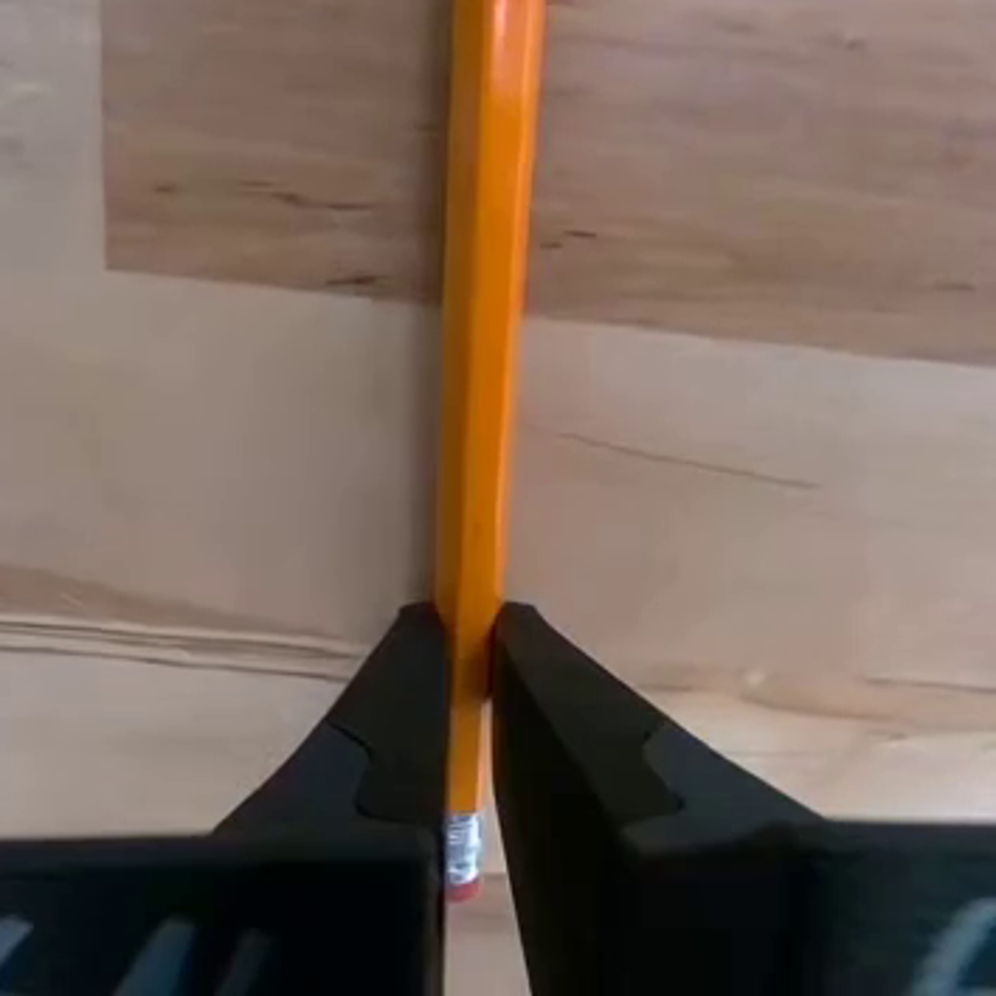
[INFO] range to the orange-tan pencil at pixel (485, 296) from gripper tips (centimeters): 4.3
